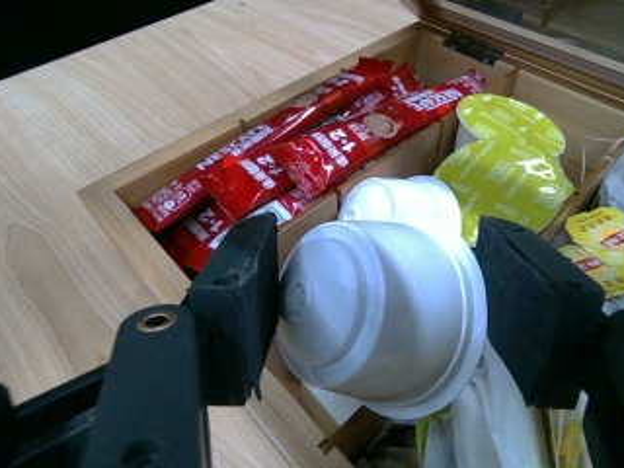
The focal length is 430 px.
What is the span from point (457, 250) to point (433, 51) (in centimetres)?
21.3

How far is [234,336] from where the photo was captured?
7.3 cm

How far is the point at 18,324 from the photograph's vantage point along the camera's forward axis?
0.235 meters

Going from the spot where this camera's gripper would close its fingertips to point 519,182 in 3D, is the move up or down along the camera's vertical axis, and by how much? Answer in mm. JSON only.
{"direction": "up", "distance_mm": 27}

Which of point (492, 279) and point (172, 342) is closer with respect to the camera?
point (172, 342)

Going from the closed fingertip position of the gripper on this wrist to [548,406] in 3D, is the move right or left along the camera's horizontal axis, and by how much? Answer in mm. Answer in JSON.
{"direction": "right", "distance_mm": 25}

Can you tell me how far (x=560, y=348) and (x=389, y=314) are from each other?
0.098 ft

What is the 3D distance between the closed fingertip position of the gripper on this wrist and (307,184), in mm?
71

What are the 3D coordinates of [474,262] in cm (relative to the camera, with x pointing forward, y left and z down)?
(9.2, -3.6, 0.6)

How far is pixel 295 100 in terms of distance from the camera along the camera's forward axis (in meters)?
0.226

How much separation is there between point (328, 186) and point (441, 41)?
0.145m

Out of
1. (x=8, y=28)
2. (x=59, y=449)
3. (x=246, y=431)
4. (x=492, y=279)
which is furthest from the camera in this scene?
(x=8, y=28)

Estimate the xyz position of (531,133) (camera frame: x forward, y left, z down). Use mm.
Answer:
(194, -105, -48)

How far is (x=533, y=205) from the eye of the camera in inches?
6.14

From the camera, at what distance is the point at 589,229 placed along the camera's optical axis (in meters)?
0.177

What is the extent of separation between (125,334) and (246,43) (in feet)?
1.334

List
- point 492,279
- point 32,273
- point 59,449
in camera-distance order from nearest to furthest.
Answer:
1. point 59,449
2. point 492,279
3. point 32,273

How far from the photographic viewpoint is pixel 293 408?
0.398ft

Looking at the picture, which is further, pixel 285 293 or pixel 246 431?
pixel 246 431

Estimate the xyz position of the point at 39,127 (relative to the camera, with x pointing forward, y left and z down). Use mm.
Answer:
(351, 215, -84)

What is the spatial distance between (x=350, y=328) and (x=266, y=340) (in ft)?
0.058

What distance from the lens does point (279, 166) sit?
0.186 m

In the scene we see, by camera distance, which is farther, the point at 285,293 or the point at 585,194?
the point at 585,194

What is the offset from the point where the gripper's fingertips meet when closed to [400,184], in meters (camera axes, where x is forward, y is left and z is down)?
(0.053, -0.018, -0.026)

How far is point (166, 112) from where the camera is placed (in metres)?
0.353

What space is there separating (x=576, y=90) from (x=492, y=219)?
0.556 ft

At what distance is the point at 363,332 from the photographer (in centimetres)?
8.0
